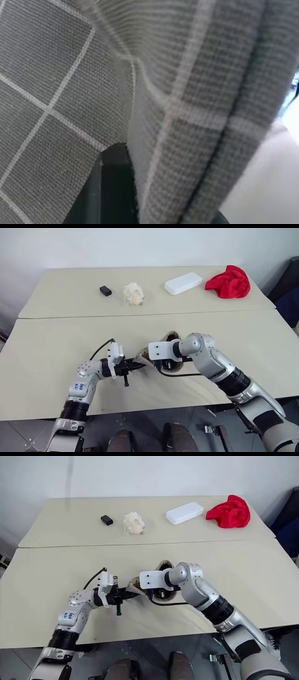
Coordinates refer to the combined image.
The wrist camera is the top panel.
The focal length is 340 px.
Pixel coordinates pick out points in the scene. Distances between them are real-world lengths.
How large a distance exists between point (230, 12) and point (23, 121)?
7.8cm

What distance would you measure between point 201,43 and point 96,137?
5.1 centimetres

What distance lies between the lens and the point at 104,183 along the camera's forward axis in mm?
67

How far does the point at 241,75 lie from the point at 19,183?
7.9cm

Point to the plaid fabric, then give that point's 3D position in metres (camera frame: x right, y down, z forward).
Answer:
[49, 97], at (-0.032, -0.005, 0.106)

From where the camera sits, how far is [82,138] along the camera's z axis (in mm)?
99

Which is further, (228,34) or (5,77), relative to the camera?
(5,77)

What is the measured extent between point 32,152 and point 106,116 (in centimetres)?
2.9

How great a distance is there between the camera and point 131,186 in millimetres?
68

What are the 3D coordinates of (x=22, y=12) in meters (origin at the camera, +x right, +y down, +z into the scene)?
(-0.044, -0.034, 0.115)

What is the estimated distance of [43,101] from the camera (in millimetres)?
107

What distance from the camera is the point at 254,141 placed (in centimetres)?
5.8

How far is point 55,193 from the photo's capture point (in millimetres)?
98

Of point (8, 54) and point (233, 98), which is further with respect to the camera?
point (8, 54)

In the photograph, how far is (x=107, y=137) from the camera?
0.096 meters

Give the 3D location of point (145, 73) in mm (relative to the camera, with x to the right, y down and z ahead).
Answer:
(-1, -7, 61)

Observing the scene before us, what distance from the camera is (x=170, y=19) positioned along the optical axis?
0.190 ft

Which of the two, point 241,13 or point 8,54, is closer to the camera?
point 241,13
